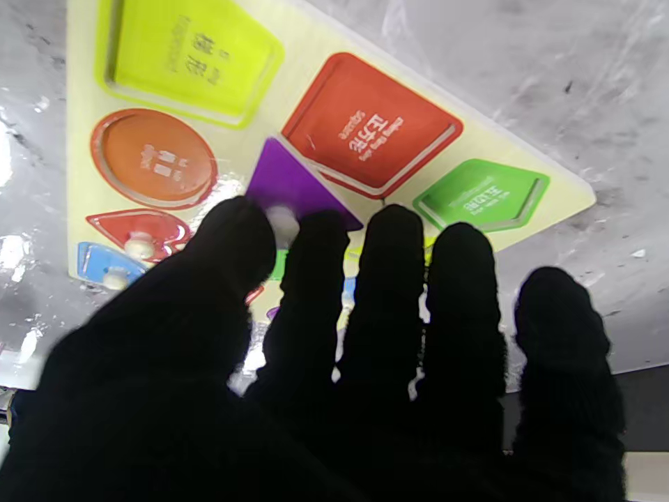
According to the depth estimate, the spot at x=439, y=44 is 4.1 inches from the camera.
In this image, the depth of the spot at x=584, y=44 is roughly 4.1 inches.
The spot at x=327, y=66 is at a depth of 4.4 inches.
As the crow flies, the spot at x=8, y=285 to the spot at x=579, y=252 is 14.2 inches.
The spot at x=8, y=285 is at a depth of 10.4 inches.
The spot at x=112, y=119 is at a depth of 5.1 inches.
